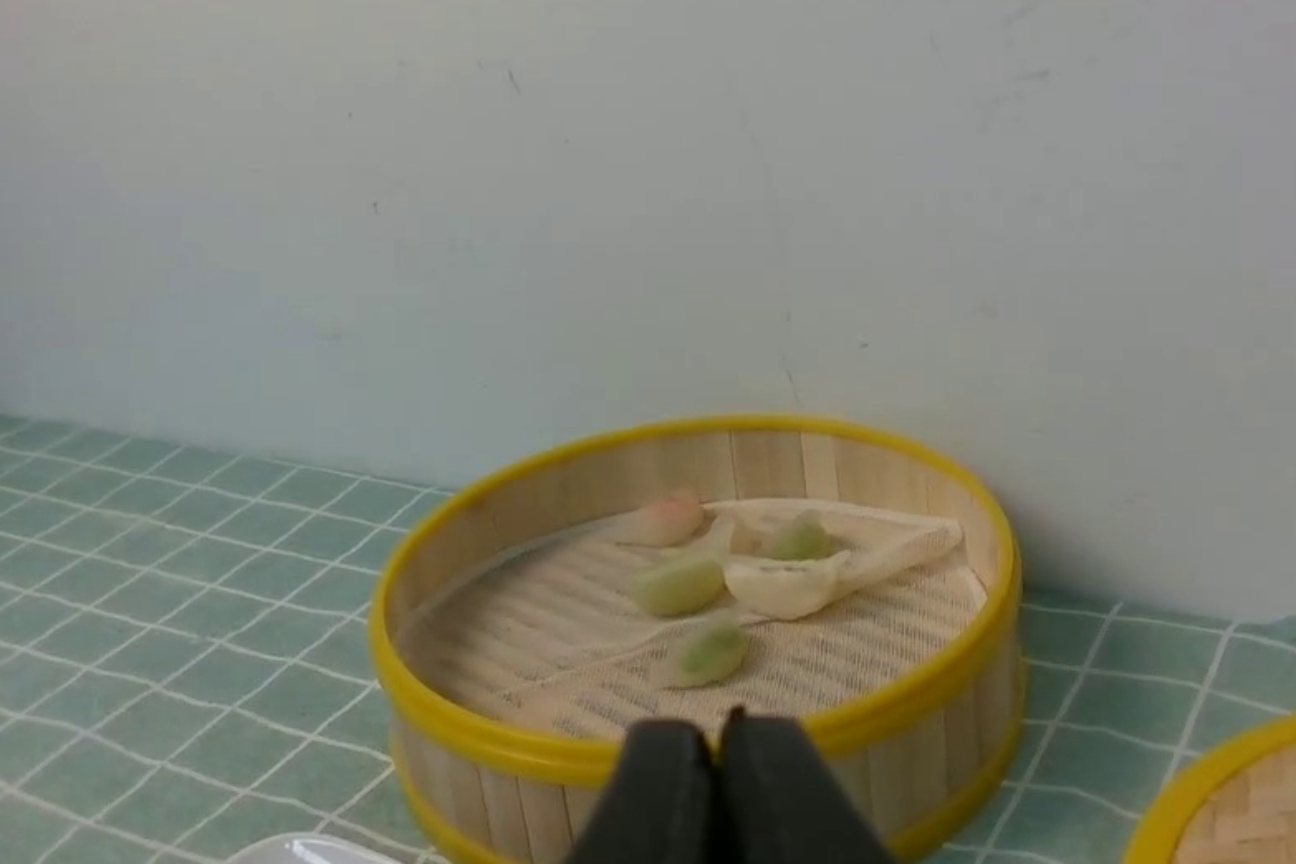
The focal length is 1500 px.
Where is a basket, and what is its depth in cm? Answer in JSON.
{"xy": [510, 763], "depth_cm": 51.5}
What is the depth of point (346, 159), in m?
0.807
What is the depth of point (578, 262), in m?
0.754
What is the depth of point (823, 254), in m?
0.677
